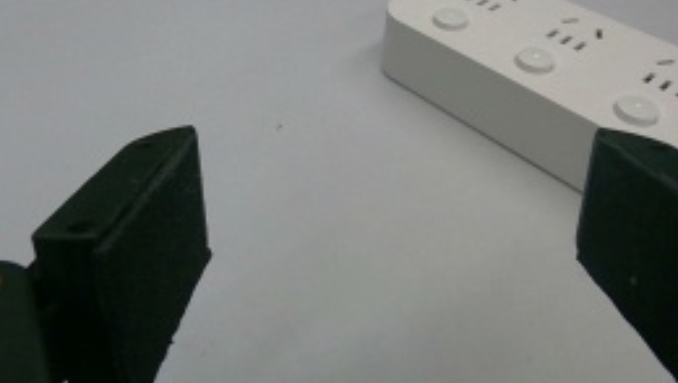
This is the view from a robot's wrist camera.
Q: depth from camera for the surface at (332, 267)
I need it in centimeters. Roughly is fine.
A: about 19 centimeters
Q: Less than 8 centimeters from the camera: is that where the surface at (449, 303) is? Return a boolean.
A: false
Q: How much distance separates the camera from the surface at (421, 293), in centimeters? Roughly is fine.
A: about 18 centimeters
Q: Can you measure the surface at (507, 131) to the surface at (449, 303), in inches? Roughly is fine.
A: about 3 inches
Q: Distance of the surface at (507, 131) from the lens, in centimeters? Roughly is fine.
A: about 22 centimeters
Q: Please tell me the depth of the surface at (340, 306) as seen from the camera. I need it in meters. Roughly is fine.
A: about 0.18 meters
